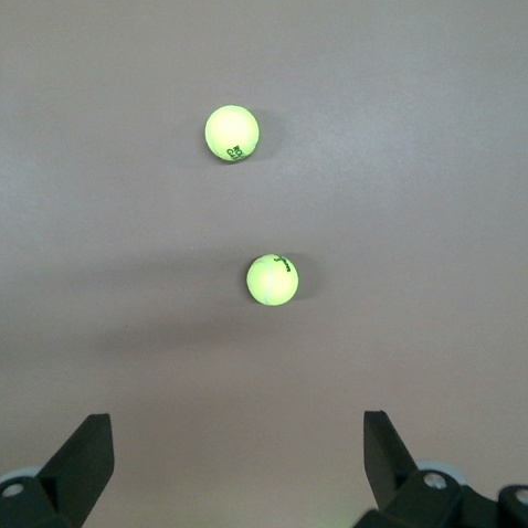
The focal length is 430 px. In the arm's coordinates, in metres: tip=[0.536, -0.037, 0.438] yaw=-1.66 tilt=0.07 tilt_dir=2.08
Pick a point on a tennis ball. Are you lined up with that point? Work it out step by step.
Tennis ball: at (272, 276)
Going straight down, the gripper lands at: (272, 264)
Gap right in the image ≈ 0.000 m
Gap up in the image ≈ -0.014 m
Image right, in the arm's axes = (cos(yaw), sin(yaw)) = (cos(-1.66), sin(-1.66)) = (-0.089, -0.996)
Image up, in the arm's axes = (-sin(yaw), cos(yaw)) = (0.996, -0.089)
Move = gap right × image right + gap up × image up = 0.000 × (-0.089, -0.996) + (-0.014) × (0.996, -0.089) = (-0.014, 0.001) m
Goal = tip + move = (0.536, -0.037) + (-0.014, 0.001) = (0.522, -0.036) m
Distance to move = √((-0.014)² + 0.001²) = 0.014 m
Lined up (within 0.02 m)? 0.014 < 0.02, so yes
